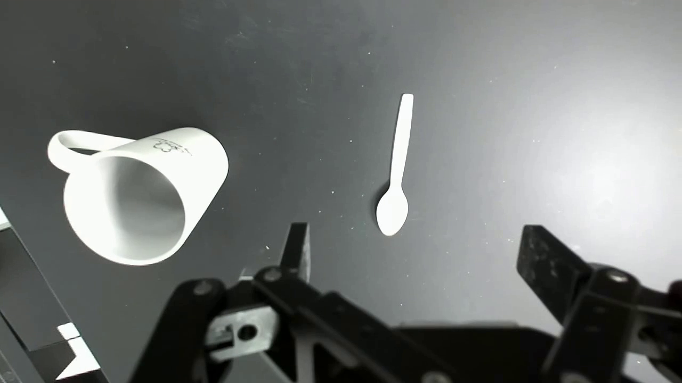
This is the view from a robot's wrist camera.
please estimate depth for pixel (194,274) 0.433 m
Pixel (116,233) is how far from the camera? 0.300 m
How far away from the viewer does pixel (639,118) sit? 0.372 m
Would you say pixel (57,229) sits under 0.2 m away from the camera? no
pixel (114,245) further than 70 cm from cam no
